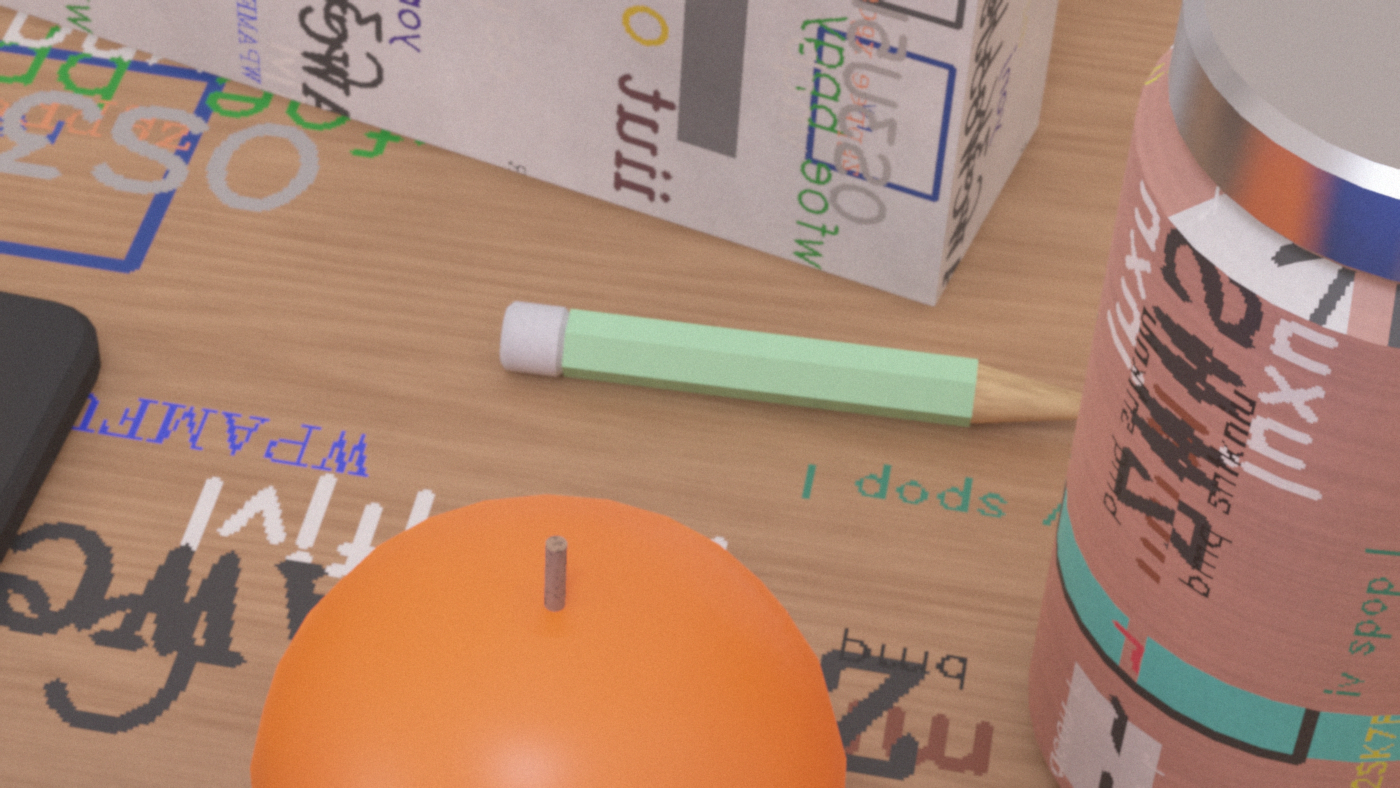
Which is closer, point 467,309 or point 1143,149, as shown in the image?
point 1143,149

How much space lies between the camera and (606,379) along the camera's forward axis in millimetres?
475

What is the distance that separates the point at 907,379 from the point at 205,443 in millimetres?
107

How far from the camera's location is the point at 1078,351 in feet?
1.600

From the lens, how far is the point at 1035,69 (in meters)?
0.509

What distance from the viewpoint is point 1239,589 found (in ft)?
1.204

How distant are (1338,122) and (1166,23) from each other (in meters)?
0.226

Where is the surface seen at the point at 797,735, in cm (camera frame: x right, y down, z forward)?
(1.1, 4.0, 35.8)

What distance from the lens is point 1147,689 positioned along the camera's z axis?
38.8 cm

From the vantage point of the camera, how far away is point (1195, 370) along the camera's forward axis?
0.353 meters

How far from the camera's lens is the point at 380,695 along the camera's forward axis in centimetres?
34.9

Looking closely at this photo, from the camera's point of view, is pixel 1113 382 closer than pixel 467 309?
Yes

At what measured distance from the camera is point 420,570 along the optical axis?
1.182 ft

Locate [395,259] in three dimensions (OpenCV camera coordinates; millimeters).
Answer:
(-49, -22, 495)

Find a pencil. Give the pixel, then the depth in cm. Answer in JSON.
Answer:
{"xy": [773, 368], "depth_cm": 46.8}

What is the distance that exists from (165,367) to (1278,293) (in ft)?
0.657

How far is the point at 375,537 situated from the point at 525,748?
4.47 inches

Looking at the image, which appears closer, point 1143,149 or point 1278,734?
point 1143,149
